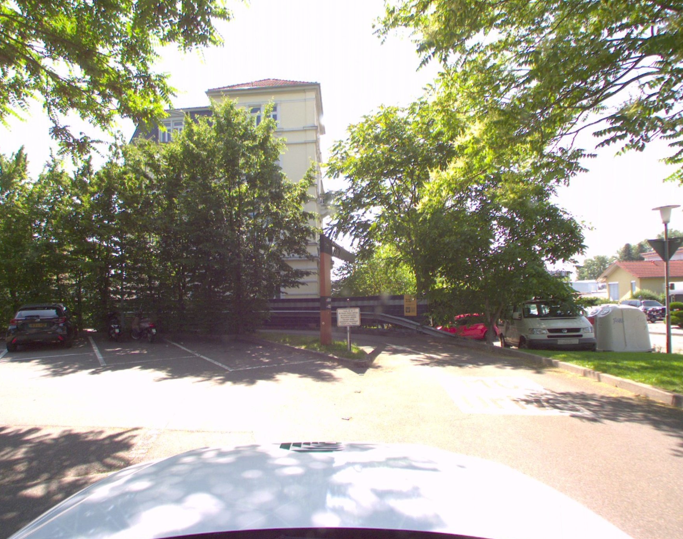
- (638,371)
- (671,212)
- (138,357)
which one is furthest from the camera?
(671,212)

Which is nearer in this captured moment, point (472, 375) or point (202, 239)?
point (472, 375)

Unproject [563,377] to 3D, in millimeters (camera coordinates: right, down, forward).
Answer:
(4094, 2015, 7405)

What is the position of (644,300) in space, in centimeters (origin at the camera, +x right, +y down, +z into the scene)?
(3277, 352, 4490)

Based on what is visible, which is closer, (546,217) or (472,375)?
(472,375)

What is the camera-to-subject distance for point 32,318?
1090 cm

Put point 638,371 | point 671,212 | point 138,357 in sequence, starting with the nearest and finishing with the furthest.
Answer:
1. point 638,371
2. point 138,357
3. point 671,212

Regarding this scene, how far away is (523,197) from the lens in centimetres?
1137

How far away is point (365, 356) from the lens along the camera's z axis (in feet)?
30.5

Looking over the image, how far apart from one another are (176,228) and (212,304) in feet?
10.3

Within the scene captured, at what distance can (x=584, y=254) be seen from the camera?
1419cm

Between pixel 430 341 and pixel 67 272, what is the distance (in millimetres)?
14822

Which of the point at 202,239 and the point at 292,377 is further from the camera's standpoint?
the point at 202,239

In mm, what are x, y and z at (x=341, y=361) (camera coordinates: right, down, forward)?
(-47, 2228, 9113)

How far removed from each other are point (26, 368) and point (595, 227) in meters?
17.5

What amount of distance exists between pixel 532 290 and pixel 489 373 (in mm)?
5249

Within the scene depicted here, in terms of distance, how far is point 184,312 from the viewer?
14.5m

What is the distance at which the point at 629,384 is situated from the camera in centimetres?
626

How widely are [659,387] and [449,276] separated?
8.91 meters

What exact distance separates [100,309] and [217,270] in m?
5.80

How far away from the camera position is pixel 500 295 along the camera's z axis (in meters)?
12.5

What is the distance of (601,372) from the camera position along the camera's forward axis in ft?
23.4

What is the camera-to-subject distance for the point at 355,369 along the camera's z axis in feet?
28.0
